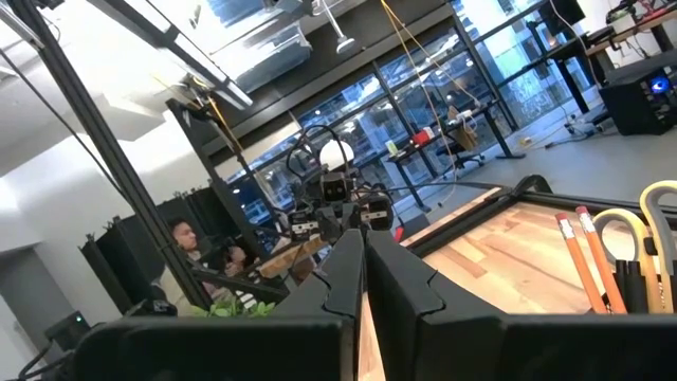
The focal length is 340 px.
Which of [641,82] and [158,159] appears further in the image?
[158,159]

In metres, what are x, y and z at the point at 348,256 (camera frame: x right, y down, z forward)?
(0.003, 0.016, 0.084)

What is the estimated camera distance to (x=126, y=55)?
3.08 meters

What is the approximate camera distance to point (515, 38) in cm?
424.4

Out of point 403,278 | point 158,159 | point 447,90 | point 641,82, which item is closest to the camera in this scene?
point 403,278

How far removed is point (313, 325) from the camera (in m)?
0.04

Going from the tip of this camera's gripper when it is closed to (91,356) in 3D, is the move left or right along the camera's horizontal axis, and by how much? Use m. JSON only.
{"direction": "left", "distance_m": 0.036}

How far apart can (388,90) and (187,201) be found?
2.73 meters

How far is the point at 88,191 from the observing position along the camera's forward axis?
11.104ft

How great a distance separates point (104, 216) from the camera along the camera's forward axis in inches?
133.14

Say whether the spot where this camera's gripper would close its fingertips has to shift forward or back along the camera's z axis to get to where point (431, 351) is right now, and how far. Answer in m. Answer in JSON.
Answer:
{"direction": "back", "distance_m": 0.051}

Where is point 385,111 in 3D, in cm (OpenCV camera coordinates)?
(61.9, -101.8, 444.2)

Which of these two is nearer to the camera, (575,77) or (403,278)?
(403,278)

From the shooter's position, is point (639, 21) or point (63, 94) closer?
point (63, 94)

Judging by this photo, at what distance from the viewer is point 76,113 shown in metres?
0.70

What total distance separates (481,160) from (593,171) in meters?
1.74

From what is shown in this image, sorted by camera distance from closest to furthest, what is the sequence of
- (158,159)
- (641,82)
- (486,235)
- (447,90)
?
(486,235)
(641,82)
(158,159)
(447,90)

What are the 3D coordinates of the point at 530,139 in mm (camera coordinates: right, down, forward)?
(2429, -648, 4307)

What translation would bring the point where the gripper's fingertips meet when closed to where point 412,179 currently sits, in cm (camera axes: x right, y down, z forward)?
(94.2, -16.3, 430.4)

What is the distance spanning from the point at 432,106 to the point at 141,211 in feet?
13.65

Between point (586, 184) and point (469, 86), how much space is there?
6.982ft

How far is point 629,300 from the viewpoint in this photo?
24.5 cm

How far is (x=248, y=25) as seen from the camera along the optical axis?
3601 millimetres

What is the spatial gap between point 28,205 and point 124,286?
1.28 metres

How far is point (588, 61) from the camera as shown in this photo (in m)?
3.34

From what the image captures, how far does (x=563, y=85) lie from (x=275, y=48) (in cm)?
354.9

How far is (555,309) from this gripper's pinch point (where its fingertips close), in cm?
39.8
